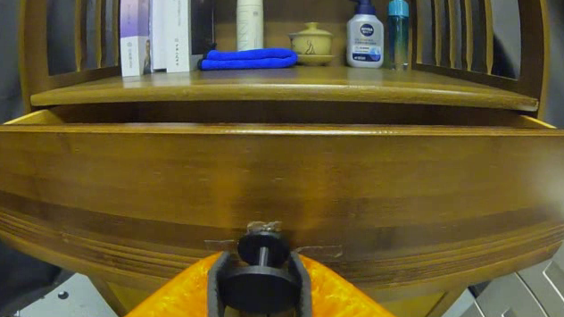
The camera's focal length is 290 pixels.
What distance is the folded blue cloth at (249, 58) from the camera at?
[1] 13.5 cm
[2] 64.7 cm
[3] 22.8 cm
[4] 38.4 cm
[4]
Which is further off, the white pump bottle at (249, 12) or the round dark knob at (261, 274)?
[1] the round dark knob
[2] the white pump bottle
[2]
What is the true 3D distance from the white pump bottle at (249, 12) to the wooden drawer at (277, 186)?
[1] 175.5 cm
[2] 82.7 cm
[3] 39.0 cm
[3]
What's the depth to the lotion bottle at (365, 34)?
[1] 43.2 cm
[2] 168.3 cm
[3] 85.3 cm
[1]
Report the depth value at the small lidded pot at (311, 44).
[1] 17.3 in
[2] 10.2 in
[1]
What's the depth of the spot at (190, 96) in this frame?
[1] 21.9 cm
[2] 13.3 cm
[1]
